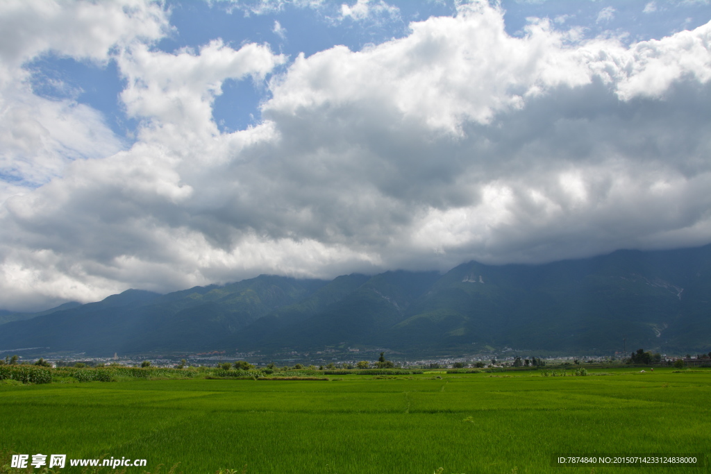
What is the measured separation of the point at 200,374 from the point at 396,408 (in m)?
69.2

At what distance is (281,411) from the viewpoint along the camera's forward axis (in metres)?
21.6

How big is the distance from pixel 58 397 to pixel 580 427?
3472 cm

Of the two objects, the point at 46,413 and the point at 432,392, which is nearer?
the point at 46,413

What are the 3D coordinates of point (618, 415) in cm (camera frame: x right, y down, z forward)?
(1313, 892, 1772)

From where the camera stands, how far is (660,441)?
40.4ft

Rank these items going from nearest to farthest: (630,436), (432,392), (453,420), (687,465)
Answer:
(687,465), (630,436), (453,420), (432,392)

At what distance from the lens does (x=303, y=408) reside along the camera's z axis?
23.1 meters

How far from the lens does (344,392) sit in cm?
3519

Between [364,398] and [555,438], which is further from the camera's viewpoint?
[364,398]

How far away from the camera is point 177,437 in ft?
46.4

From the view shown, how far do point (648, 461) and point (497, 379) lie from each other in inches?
2041

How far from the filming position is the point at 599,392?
97.1 ft

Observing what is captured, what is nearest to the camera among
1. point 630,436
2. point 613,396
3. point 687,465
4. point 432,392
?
point 687,465

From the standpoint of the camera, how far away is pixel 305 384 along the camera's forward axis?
50.4m

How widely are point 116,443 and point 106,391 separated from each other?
2775 cm

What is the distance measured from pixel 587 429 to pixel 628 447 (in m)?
3.24

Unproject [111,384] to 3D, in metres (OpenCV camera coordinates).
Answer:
(-33.88, 20.43, 49.22)

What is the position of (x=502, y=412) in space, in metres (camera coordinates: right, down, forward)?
(8.37, 10.01, 20.20)

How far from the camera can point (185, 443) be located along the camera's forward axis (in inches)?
524

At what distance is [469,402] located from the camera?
82.2ft

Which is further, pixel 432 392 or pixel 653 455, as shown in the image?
pixel 432 392

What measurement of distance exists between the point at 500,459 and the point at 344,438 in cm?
586
